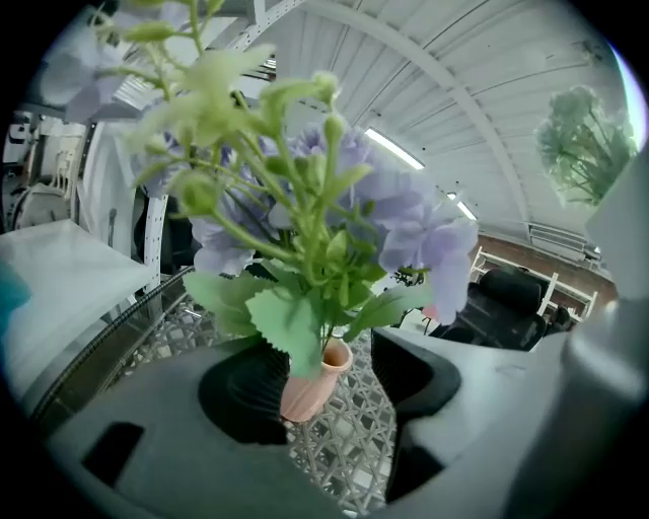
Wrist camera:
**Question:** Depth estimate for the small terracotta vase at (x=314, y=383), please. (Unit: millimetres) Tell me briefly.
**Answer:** Along the camera's viewing axis, the small terracotta vase at (x=314, y=383) is 124 millimeters out.

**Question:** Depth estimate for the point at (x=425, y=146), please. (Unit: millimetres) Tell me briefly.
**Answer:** Along the camera's viewing axis, the point at (x=425, y=146) is 2006 millimeters out.

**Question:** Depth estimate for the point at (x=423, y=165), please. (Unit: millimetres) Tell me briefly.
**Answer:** Along the camera's viewing axis, the point at (x=423, y=165) is 2082 millimeters out.

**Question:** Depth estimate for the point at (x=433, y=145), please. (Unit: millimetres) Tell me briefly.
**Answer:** Along the camera's viewing axis, the point at (x=433, y=145) is 1875 millimeters out.

